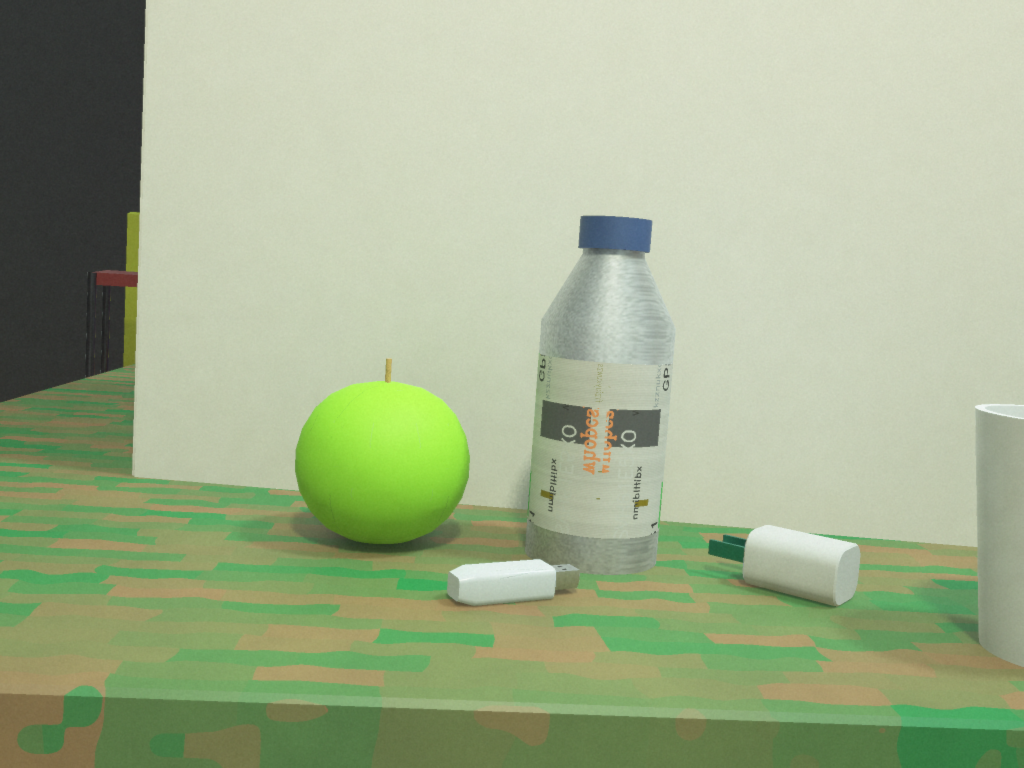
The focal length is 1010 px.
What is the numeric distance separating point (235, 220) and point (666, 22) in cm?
23.4

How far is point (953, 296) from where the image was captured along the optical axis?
487 mm

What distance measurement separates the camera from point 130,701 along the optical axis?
0.27 metres

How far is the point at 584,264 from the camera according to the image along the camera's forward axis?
1.352 feet

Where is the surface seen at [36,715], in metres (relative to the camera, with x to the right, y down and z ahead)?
(-0.126, 0.088, 0.268)

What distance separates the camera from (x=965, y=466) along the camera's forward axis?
19.47 inches

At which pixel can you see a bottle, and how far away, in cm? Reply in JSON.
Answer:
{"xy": [602, 407], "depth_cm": 39.9}

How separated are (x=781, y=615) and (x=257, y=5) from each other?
0.38 m

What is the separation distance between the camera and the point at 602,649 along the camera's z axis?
0.32 metres

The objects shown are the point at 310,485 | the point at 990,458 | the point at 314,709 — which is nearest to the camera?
the point at 314,709

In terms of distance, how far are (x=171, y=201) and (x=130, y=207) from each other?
4.19 m

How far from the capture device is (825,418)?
0.50 meters

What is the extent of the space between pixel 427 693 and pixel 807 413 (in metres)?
0.28

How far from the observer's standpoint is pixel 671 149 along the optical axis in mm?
490

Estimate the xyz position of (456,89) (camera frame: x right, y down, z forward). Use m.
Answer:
(-0.027, -0.145, 0.495)

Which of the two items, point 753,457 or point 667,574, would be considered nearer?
point 667,574

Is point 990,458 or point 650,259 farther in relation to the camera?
point 650,259

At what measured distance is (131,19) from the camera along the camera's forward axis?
4266 millimetres
